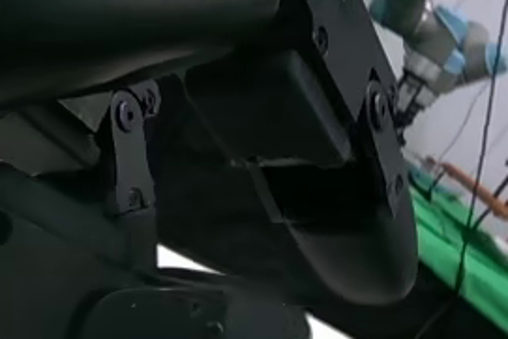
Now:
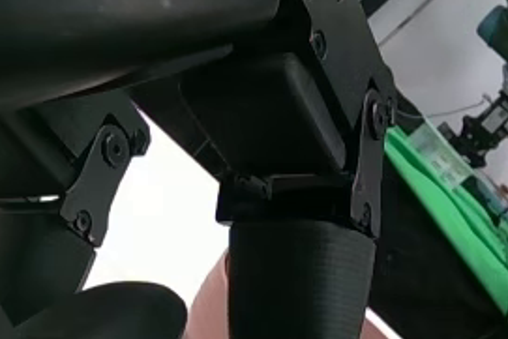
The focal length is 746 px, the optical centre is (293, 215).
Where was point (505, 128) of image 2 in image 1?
[416, 103]
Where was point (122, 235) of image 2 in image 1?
hidden
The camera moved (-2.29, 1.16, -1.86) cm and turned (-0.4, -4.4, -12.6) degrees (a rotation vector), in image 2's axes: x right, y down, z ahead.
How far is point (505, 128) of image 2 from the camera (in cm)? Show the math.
Match in image 1: (416, 103)
Lens distortion: small
Corrected for the turn = (416, 103) rotated by (0.4, 4.4, 12.6) degrees = (498, 132)
Parallax in x = 498 - 505 = -7 px, too small to triangulate
Depth by eye ≈ 150.1 cm
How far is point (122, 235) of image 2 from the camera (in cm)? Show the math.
Match in image 1: hidden, so can't triangulate
Depth by eye ≈ 44.9 cm
